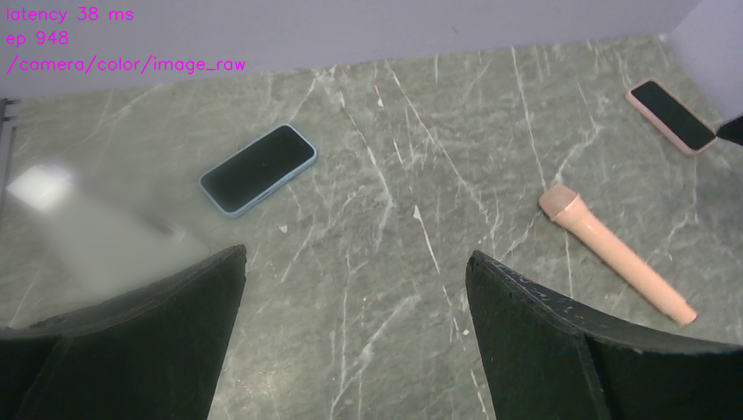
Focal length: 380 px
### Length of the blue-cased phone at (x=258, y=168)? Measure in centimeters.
15.3cm.

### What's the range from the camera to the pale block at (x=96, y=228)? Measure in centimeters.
29.8cm.

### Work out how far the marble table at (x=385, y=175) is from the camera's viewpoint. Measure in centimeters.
53.6cm.

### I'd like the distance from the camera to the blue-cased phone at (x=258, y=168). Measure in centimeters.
50.7cm.

